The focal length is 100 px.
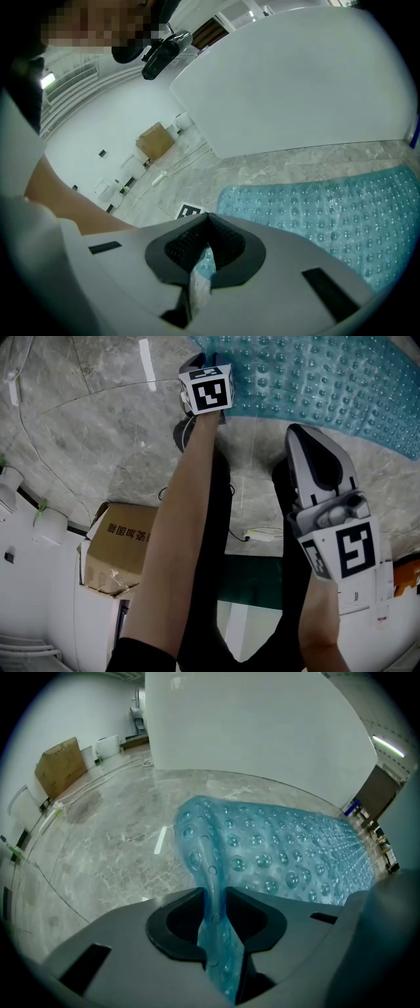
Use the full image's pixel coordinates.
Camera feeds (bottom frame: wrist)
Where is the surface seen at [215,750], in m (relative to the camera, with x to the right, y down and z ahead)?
(0.010, -0.326, 0.294)

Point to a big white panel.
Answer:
(262, 725)

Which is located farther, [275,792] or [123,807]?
[275,792]

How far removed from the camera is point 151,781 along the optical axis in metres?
0.276

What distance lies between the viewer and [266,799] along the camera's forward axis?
26.4 cm

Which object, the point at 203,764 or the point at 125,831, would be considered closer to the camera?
the point at 125,831

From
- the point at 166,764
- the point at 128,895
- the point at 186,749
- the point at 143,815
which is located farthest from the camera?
the point at 166,764

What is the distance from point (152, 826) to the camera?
6.73 inches

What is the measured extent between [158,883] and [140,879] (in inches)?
1.14

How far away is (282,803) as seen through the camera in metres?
0.271

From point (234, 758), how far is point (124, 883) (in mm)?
481

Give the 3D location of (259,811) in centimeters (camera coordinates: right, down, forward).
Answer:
(8.4, -5.2, 16.8)

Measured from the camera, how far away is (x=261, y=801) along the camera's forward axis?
0.833 ft

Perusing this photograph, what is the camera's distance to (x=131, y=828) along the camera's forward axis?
165 mm

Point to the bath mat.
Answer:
[282, 856]

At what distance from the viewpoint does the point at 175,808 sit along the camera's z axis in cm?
20.3

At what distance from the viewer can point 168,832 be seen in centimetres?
16.7

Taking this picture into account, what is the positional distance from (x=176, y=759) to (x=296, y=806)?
474 millimetres

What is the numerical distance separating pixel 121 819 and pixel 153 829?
9.9 centimetres

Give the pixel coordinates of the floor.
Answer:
[112, 850]
